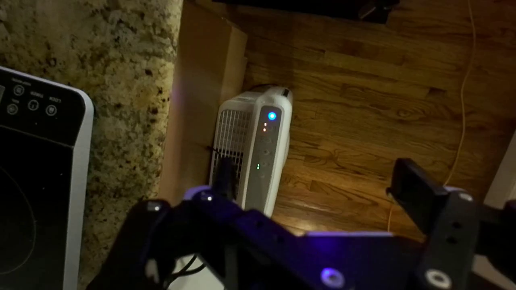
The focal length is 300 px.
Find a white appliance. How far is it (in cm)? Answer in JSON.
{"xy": [251, 140], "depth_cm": 88.8}
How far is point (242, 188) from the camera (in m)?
0.927
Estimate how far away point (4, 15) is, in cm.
39.6
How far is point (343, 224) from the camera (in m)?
1.425
